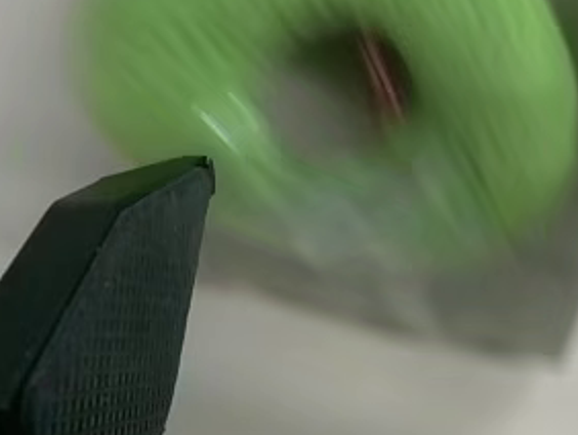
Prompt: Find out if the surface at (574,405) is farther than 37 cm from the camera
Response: Nope.

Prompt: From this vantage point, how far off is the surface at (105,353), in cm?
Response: 7.4 cm.

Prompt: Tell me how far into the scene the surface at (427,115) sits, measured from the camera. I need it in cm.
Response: 12.8 cm.

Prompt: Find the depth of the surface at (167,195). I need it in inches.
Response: 3.5 in.

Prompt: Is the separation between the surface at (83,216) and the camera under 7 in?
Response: Yep.

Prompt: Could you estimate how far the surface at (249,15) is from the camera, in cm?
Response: 12.5 cm.

